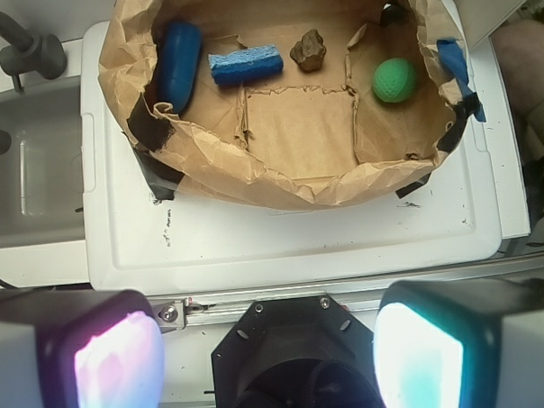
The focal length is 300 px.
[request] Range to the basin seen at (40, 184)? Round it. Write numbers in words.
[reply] Thirty-five centimetres.
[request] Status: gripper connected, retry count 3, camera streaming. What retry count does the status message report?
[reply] 3
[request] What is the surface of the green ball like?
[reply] Dimpled, like a golf ball
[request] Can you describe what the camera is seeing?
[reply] The camera looks down at an open brown paper bag or box holding a few small items, set on a white surface beside a grey sink. Inside are two blue objects, a brown lump and a green ball. Two glowing gripper fingertips and a dark mount show at the bottom of the view.
